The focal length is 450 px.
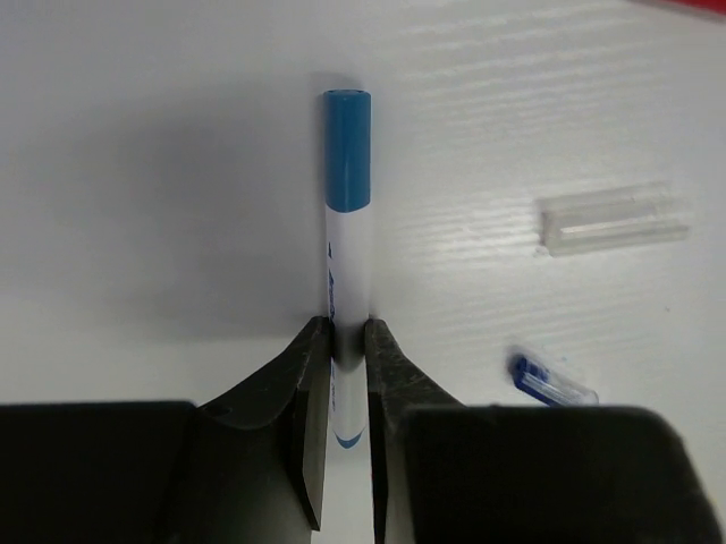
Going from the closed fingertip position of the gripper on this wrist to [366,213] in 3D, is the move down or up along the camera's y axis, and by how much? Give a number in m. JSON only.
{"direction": "up", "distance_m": 0.035}

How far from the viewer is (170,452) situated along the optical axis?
0.122ft

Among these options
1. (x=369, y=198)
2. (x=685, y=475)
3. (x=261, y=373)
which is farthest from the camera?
(x=369, y=198)

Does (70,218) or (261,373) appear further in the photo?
(70,218)

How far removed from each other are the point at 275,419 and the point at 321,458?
0.062m

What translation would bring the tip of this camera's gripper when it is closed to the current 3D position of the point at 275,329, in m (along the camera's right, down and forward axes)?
(-0.025, 0.001, 0.003)

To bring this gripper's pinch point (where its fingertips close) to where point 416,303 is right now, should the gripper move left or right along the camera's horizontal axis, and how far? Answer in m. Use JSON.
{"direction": "right", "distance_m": 0.023}

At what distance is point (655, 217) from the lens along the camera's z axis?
0.456ft

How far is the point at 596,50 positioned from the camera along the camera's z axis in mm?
116

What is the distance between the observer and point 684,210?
138 mm

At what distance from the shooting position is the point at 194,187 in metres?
0.129

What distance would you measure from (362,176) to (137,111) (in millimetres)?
63

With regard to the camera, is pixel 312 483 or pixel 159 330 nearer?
pixel 312 483

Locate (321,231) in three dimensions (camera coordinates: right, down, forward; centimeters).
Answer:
(-1.4, -1.4, 13.6)

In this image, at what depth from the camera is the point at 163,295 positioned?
0.476 feet

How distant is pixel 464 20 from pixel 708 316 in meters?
0.135

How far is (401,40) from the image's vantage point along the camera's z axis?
0.371 ft

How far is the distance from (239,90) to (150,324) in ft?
0.275

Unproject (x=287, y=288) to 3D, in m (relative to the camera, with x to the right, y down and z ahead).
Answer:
(-0.026, 0.003, 0.145)

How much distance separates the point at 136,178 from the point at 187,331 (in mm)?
53

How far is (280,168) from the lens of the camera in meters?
0.127

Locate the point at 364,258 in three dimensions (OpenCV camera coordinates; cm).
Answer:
(0.0, -0.6, 13.4)

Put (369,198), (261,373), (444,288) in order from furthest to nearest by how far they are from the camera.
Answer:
(444,288), (369,198), (261,373)

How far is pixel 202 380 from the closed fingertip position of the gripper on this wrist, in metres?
0.059

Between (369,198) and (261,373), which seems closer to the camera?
(261,373)

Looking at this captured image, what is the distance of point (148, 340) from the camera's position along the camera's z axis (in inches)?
6.03

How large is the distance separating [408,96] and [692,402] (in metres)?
0.168
